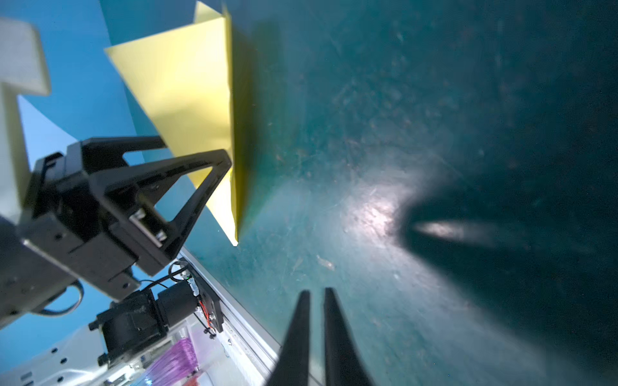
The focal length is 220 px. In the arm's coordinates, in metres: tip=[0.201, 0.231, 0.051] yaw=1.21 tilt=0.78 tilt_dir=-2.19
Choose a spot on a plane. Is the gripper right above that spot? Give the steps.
Plane: at (187, 93)
Going straight down, the gripper lands at: (358, 256)
Gap right in the picture ~ -0.140 m
Gap up in the picture ~ 0.087 m
Picture right, in the arm's axes = (cos(yaw), sin(yaw)) = (cos(1.21), sin(1.21)) = (0.353, 0.936)
Picture up, in the arm's axes = (-sin(yaw), cos(yaw)) = (-0.936, 0.353)
Move = gap right * picture right + gap up * picture up = -0.140 * (0.353, 0.936) + 0.087 * (-0.936, 0.353) = (-0.131, -0.100) m
Target = tip + move = (0.201, 0.231) + (-0.131, -0.100) = (0.070, 0.131) m
Distance to move = sqrt((-0.131)**2 + (-0.100)**2) = 0.165 m
Lined up (within 0.02 m)? 0.165 >= 0.02, so no
